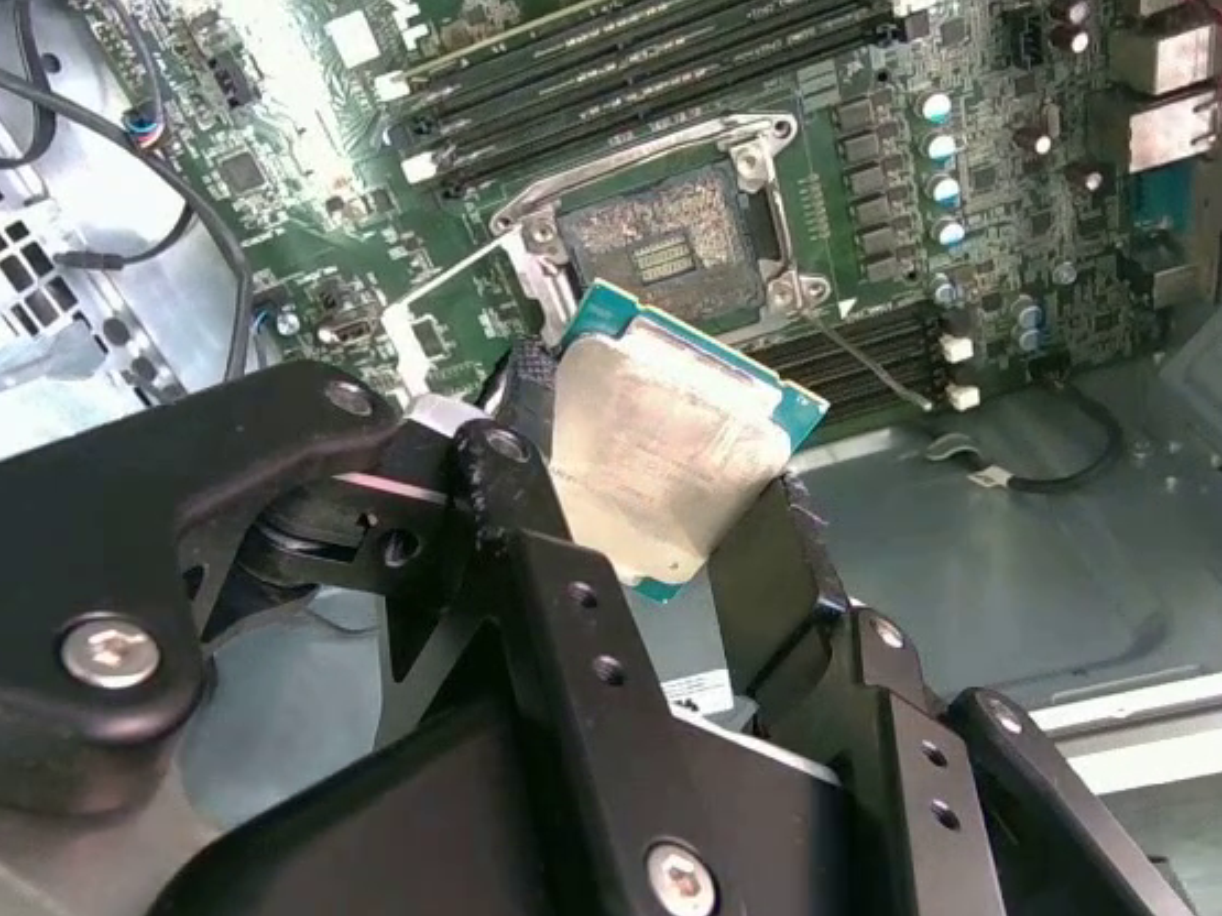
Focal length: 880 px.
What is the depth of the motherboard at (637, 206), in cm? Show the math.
True span ≈ 31.1 cm
Edge pixels: (221, 206), (1187, 206)
Span in the image = 1187 - 221 = 966 px
Distance = focal length × true span / span in the image = 880 × 31.1 / 966 = 28.3 cm
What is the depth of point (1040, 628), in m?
0.24
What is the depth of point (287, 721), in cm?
31.5
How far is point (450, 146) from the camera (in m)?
0.27
